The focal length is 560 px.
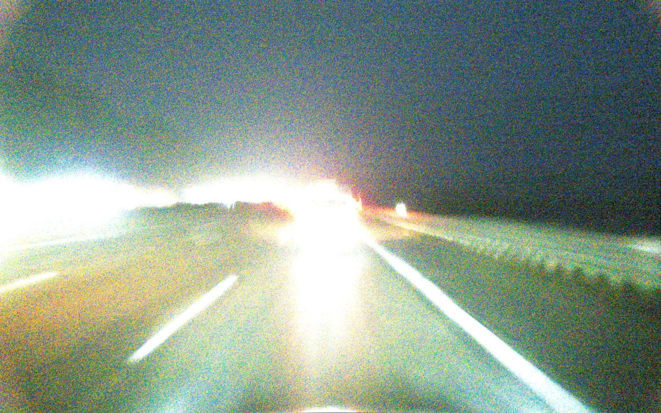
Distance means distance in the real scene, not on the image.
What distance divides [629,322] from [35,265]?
1227cm

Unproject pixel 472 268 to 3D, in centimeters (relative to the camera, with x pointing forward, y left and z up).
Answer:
(1399, -344, -157)

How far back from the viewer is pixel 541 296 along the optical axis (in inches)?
388

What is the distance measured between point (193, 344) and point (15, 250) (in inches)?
541

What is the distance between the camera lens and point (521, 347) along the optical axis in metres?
6.08

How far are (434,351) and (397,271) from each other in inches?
286

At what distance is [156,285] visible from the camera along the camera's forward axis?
414 inches

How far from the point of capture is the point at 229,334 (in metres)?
6.64

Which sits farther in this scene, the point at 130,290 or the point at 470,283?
the point at 470,283

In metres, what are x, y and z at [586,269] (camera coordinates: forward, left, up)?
(12.02, -5.42, -1.38)

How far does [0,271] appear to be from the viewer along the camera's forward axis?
39.2ft

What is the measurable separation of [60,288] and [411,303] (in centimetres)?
627

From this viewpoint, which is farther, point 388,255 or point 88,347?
point 388,255

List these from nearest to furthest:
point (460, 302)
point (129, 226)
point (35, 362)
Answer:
point (35, 362) < point (460, 302) < point (129, 226)

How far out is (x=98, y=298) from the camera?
28.9 ft

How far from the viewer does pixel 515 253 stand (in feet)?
53.2

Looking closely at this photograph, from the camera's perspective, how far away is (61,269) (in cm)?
1239

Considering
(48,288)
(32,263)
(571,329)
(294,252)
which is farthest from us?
(294,252)

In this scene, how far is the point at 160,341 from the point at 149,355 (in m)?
0.49

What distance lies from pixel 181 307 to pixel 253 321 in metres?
1.47

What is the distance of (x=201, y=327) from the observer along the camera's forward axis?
6964mm

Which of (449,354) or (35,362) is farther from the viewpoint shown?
(449,354)

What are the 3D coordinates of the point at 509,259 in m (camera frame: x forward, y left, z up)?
(15.93, -4.96, -1.54)
